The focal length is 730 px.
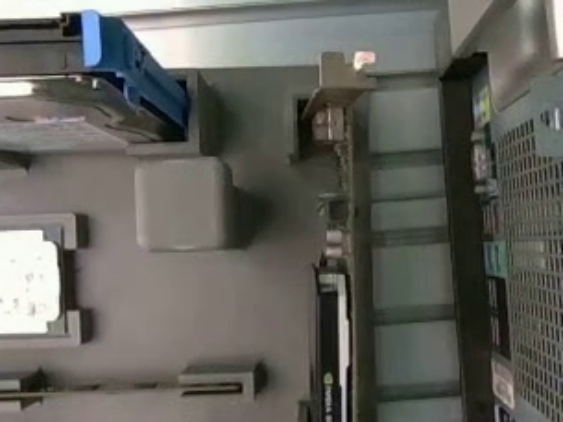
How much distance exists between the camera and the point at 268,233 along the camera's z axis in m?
0.367

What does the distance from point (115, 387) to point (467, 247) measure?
0.606 feet

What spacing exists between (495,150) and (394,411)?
14.4 centimetres

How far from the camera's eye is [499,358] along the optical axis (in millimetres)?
331

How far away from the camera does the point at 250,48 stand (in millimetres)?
378

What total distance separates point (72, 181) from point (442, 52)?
7.55 inches

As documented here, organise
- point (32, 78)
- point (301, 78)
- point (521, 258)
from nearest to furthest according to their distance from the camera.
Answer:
point (32, 78) < point (521, 258) < point (301, 78)

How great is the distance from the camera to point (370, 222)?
0.370 m

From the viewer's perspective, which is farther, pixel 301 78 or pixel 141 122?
pixel 301 78

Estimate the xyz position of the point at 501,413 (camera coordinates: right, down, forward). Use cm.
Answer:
(10.8, 10.0, 34.4)

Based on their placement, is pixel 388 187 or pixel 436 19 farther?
pixel 388 187

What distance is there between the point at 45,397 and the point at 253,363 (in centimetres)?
10.3

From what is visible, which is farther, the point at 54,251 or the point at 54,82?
the point at 54,251

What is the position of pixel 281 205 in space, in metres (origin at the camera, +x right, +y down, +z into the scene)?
(0.000, -0.002, 0.367)

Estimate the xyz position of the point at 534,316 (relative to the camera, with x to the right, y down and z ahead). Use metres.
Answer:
(0.096, 0.040, 0.268)

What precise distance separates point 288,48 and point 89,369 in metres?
0.191

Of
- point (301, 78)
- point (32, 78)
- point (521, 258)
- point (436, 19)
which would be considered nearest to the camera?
point (32, 78)

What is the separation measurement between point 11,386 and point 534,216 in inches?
9.77

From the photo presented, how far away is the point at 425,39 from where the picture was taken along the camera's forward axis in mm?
371

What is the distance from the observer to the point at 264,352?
0.365 meters

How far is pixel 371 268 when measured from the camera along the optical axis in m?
0.370

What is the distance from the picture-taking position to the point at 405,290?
36.8cm

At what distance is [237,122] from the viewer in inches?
14.59
